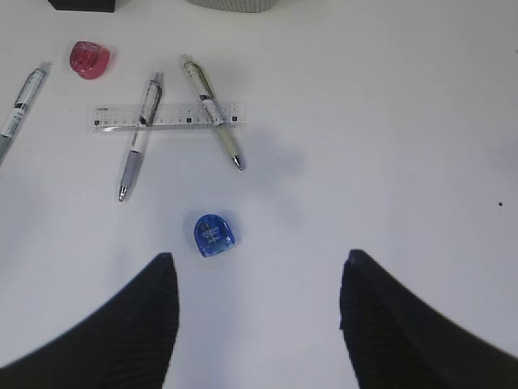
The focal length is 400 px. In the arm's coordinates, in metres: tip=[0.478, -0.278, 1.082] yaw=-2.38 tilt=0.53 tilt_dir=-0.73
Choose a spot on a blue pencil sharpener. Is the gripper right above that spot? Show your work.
Blue pencil sharpener: pixel (214, 239)
Where the gripper would land: (264, 233)
Error right in the image ≈ -0.049 m
Error up in the image ≈ -0.005 m
Image right, in the arm's axes = (cos(yaw), sin(yaw)) = (cos(-2.38), sin(-2.38)) = (-0.724, -0.690)
Image up, in the arm's axes = (-sin(yaw), cos(yaw)) = (0.690, -0.724)
Move = error right · image right + error up · image up = -0.049 · (-0.724, -0.690) + (-0.005) · (0.690, -0.724) = (0.032, 0.037) m
Goal = tip + move = (0.478, -0.278) + (0.032, 0.037) = (0.510, -0.241) m
Distance to move = √(0.032² + 0.037²) = 0.049 m
Lined up (within 0.02 m)? 0.049 ≥ 0.02, so no
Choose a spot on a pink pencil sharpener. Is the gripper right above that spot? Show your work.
Pink pencil sharpener: pixel (89, 57)
Where the gripper would land: (264, 233)
Error right in the image ≈ -0.191 m
Error up in the image ≈ 0.195 m
Image right, in the arm's axes = (cos(yaw), sin(yaw)) = (cos(-2.38), sin(-2.38)) = (-0.724, -0.690)
Image up, in the arm's axes = (-sin(yaw), cos(yaw)) = (0.690, -0.724)
Move = error right · image right + error up · image up = -0.191 · (-0.724, -0.690) + 0.195 · (0.690, -0.724) = (0.273, -0.009) m
Goal = tip + move = (0.478, -0.278) + (0.273, -0.009) = (0.751, -0.287) m
Distance to move = √(0.273² + (-0.009)²) = 0.273 m
Lined up (within 0.02 m)? 0.273 ≥ 0.02, so no
